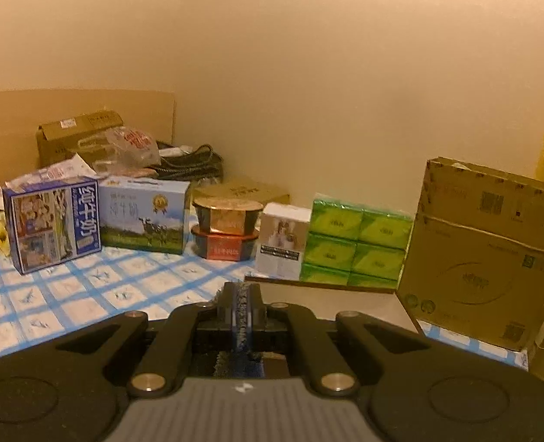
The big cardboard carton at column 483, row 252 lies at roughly 24.9 in from the camera.
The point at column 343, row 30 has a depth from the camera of 48.5 in.
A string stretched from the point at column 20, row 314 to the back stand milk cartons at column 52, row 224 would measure 11.1 in.
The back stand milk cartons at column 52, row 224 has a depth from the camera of 28.4 in.
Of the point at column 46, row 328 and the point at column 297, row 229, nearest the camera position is the point at column 46, row 328.
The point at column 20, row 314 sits 20.7 in from the camera.
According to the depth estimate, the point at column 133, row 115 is 65.2 in from the camera.
